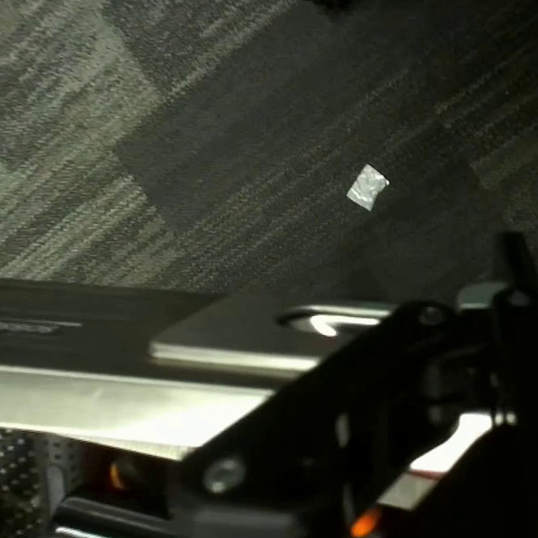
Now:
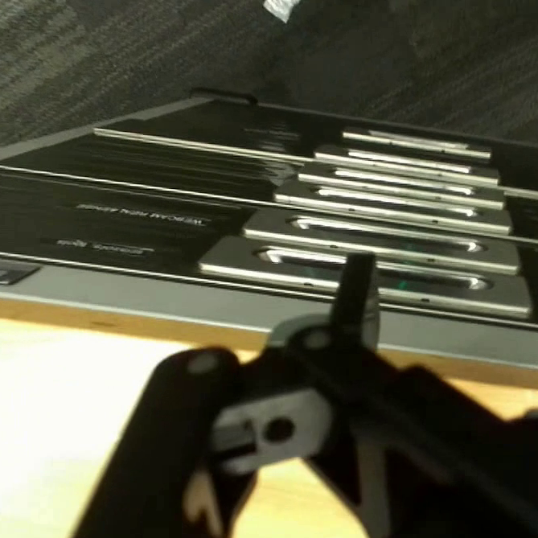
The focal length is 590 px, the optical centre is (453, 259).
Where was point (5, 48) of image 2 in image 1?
[100, 259]
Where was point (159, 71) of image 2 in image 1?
[244, 269]
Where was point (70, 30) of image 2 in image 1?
[159, 237]
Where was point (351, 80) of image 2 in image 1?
[442, 262]
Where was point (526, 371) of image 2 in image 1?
out of view
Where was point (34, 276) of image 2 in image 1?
out of view
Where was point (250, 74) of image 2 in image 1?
[334, 265]
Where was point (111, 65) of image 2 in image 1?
[197, 267]
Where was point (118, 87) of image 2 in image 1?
[204, 287]
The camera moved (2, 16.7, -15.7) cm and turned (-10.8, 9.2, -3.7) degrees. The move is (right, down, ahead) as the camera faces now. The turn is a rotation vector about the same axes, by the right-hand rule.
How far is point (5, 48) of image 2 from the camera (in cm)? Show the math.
In image 1: (100, 259)
Lens distortion: small
With the camera's turn undone = (100, 259) rotated by (10.8, -9.2, 3.7) degrees = (-50, 109)
Disparity in y = 109 - 48 = 61 px
Pixels from centre = 109 - 259 = -150 px
Depth = (focal length * move down - pixels from centre * move ahead) / disparity = (590 * 16.7 - (-150) * (-15.7)) / 61 = (9853 - 2355) / 61 = 7498 / 61 = 122.9 cm
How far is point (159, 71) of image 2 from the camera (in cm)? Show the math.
In image 1: (244, 269)
Lens distortion: small
With the camera's turn undone = (244, 269) rotated by (10.8, -9.2, 3.7) degrees = (128, 135)
Disparity in y = 135 - 71 = 64 px
Pixels from centre = 135 - 259 = -124 px
Depth = (focal length * move down - pixels from centre * move ahead) / disparity = (590 * 16.7 - (-124) * (-15.7)) / 64 = (9853 - 1946.8) / 64 = 7906.2 / 64 = 123.5 cm
